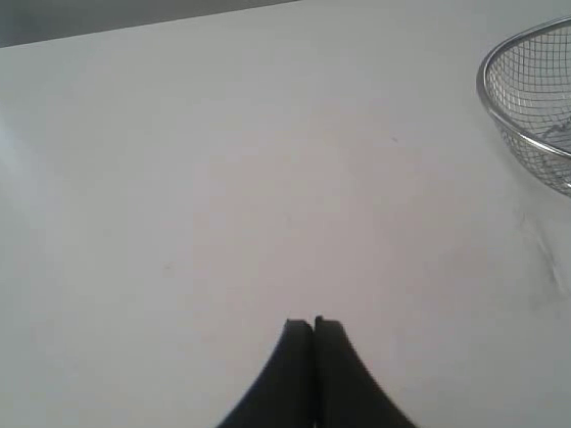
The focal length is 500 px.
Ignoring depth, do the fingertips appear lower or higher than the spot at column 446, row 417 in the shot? In the shot, the fingertips appear higher than the spot at column 446, row 417.
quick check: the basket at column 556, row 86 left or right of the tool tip Compared with the jaws, the basket at column 556, row 86 is off to the right.
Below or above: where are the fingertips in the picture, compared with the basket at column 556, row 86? The fingertips appear below the basket at column 556, row 86 in the picture.
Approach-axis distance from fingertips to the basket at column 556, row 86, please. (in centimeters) Ignoring sideways offset, the basket at column 556, row 86 is ahead of the fingertips along the tool axis by 33.9 cm.
